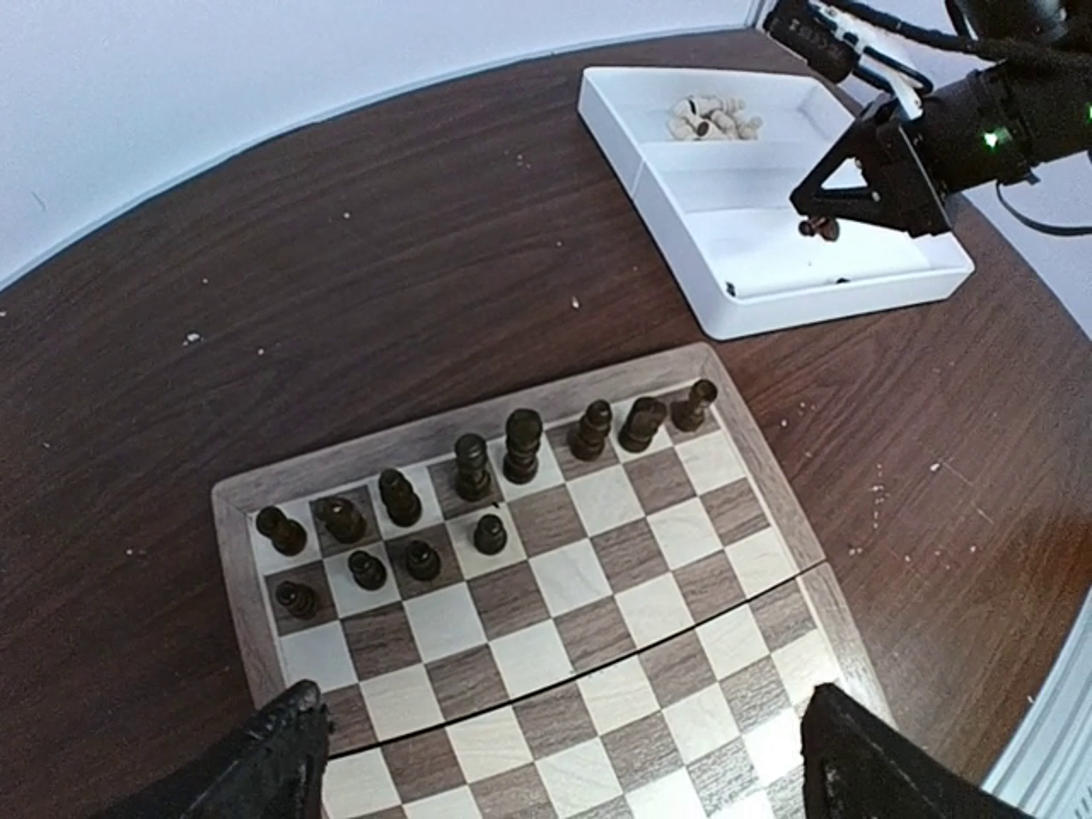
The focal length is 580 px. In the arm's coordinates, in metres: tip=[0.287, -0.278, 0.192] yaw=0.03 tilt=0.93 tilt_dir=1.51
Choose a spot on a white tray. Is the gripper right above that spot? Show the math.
White tray: pixel (710, 200)
Where the gripper would land: (523, 717)
Offset right in the image ~ 0.133 m
Offset up in the image ~ 0.360 m
Image right, in the arm's axes = (cos(yaw), sin(yaw)) = (cos(0.03), sin(0.03)) = (1.000, 0.030)
Image up, in the arm's axes = (-sin(yaw), cos(yaw)) = (-0.030, 1.000)
Move = offset right * image right + offset up * image up = 0.133 * (1.000, 0.030) + 0.360 * (-0.030, 1.000) = (0.122, 0.364) m
Target = tip + move = (0.287, -0.278) + (0.122, 0.364) = (0.409, 0.086) m
Distance to move = sqrt(0.122**2 + 0.364**2) = 0.384 m
Lined up (within 0.02 m)? 0.384 >= 0.02, so no
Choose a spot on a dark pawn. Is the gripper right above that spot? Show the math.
Dark pawn: pixel (275, 524)
Where the gripper would land: (523, 717)
Offset right in the image ~ -0.111 m
Offset up in the image ~ 0.071 m
Image right, in the arm's axes = (cos(yaw), sin(yaw)) = (cos(0.03), sin(0.03)) = (1.000, 0.030)
Image up, in the arm's axes = (-sin(yaw), cos(yaw)) = (-0.030, 1.000)
Move = offset right * image right + offset up * image up = -0.111 * (1.000, 0.030) + 0.071 * (-0.030, 1.000) = (-0.113, 0.068) m
Target = tip + move = (0.287, -0.278) + (-0.113, 0.068) = (0.174, -0.210) m
Distance to move = sqrt((-0.113)**2 + 0.068**2) = 0.132 m
Lined up (within 0.02 m)? 0.132 >= 0.02, so no
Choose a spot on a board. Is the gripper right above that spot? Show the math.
Board: pixel (657, 570)
Where the gripper would land: (523, 717)
Offset right in the image ~ 0.062 m
Offset up in the image ~ 0.069 m
Image right, in the arm's axes = (cos(yaw), sin(yaw)) = (cos(0.03), sin(0.03)) = (1.000, 0.030)
Image up, in the arm's axes = (-sin(yaw), cos(yaw)) = (-0.030, 1.000)
Move = offset right * image right + offset up * image up = 0.062 * (1.000, 0.030) + 0.069 * (-0.030, 1.000) = (0.060, 0.071) m
Target = tip + move = (0.287, -0.278) + (0.060, 0.071) = (0.347, -0.207) m
Distance to move = sqrt(0.060**2 + 0.071**2) = 0.093 m
Lined up (within 0.02 m)? 0.093 >= 0.02, so no
